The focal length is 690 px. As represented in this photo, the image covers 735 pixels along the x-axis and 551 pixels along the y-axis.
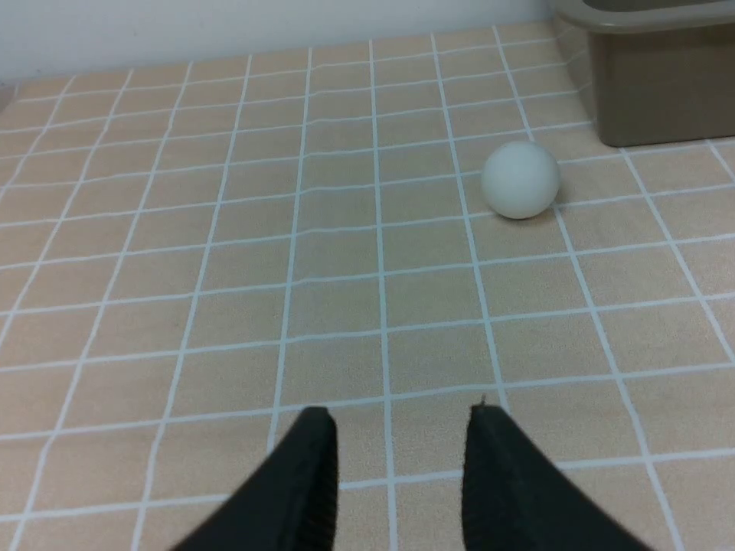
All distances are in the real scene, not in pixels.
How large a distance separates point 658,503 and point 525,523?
19.6 centimetres

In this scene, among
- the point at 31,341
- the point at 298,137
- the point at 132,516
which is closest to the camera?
the point at 132,516

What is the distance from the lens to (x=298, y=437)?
102 millimetres

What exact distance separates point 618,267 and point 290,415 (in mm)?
173

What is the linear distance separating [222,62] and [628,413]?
1.376ft

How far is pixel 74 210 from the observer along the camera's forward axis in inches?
16.74

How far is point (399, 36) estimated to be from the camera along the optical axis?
55.3cm

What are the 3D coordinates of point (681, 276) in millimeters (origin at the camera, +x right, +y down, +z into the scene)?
(149, 1, 326)

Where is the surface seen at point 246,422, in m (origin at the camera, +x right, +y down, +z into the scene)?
(-0.052, 0.062, 0.295)

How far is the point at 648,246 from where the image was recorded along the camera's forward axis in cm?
34.3

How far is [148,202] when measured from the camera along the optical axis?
0.423 m

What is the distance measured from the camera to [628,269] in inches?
13.13

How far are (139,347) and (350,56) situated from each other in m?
0.301

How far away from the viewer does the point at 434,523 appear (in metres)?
0.251

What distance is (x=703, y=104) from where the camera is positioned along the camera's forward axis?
377 mm

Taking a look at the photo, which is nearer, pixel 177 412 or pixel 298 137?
pixel 177 412

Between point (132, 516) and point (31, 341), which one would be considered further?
point (31, 341)

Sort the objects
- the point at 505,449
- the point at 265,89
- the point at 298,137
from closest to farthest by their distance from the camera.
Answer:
the point at 505,449
the point at 298,137
the point at 265,89

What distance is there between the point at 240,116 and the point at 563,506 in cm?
44.2

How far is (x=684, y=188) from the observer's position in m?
0.373

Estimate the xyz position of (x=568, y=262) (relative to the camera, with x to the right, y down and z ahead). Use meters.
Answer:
(0.100, -0.006, 0.342)

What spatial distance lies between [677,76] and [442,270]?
161mm

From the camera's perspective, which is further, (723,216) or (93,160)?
(93,160)
